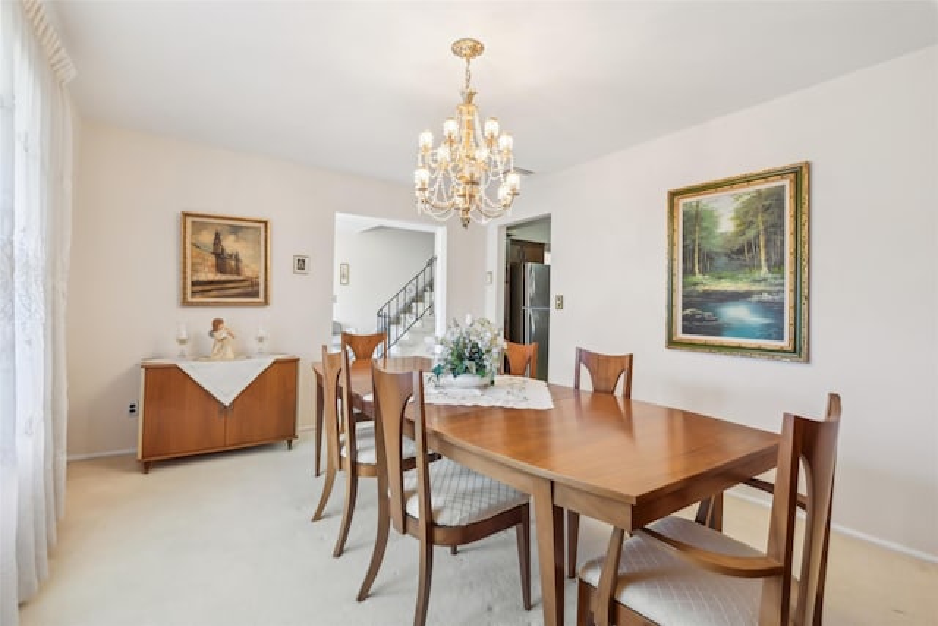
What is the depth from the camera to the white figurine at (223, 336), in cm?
357.4
